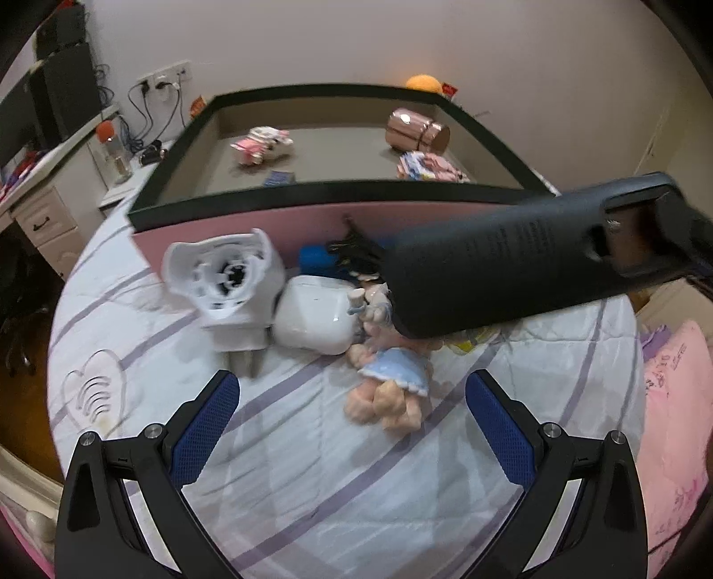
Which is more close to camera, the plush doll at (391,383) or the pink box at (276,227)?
the plush doll
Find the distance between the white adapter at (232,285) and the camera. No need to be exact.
123 mm
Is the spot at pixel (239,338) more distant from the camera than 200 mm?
no
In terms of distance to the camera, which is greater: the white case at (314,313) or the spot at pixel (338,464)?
the white case at (314,313)
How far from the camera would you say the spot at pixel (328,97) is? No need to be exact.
266 mm
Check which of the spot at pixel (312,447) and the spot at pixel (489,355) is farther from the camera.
the spot at pixel (489,355)
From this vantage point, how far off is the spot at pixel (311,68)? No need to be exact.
791 mm
